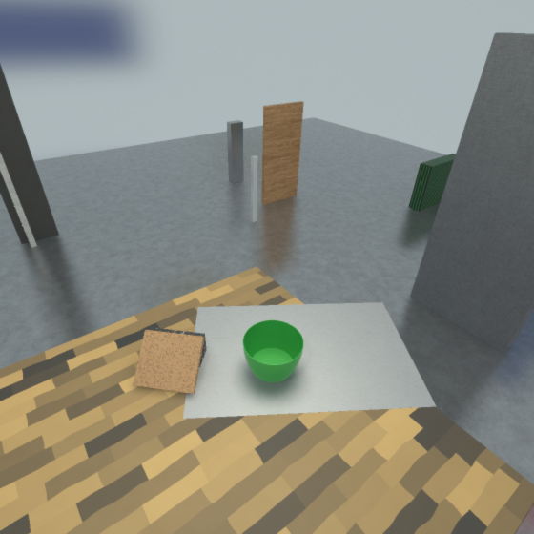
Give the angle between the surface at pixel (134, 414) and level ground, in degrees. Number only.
0
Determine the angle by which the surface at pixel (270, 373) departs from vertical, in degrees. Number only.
11
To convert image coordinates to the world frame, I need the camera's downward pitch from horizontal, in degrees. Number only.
34
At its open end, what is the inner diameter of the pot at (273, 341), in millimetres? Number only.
130
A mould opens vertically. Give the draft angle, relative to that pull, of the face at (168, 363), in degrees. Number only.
52
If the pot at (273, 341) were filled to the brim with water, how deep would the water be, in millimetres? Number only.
74
